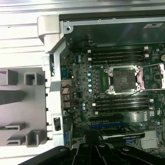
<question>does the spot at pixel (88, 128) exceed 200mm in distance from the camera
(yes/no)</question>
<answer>yes</answer>
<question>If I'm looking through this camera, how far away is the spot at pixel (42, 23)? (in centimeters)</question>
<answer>From the lens, the spot at pixel (42, 23) is about 21.2cm away.</answer>
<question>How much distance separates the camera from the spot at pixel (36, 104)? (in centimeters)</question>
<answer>From the viewpoint of this photo, the spot at pixel (36, 104) is 36.6cm away.</answer>
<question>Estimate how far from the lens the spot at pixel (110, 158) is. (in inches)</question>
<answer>In this image, the depth of the spot at pixel (110, 158) is roughly 3.6in.</answer>
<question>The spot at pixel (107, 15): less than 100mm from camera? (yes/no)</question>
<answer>no</answer>
